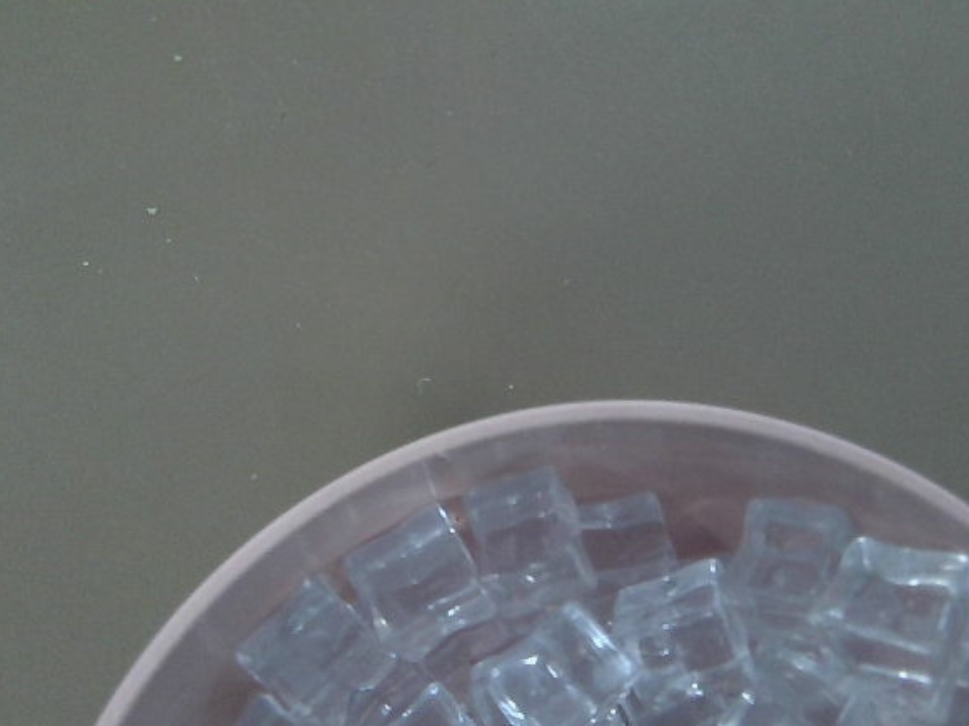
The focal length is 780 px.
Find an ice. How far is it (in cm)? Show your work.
Position in the image: (412, 576)
Endpoints: (390, 531), (445, 636)
Size in pixels = √((445 − 390)² + (636 − 531)²) = 119 px
True size ≈ 2.6 cm
Depth = focal length × true size / size in pixels = 780 × 2.6 / 119 = 17.0 cm
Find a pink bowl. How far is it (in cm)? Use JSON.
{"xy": [709, 458], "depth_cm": 15.0}
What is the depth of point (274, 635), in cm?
15.9
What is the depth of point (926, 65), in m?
0.242
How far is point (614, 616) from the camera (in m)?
0.166
